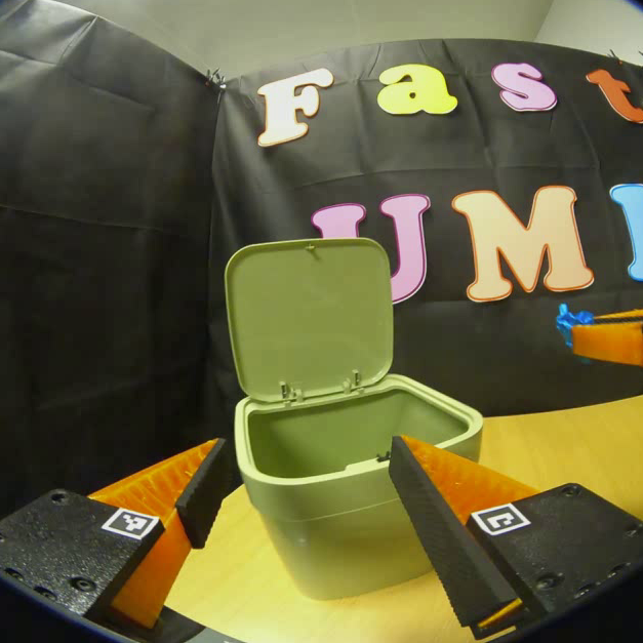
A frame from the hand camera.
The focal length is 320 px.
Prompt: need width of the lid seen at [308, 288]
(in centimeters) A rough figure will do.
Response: About 19 cm.

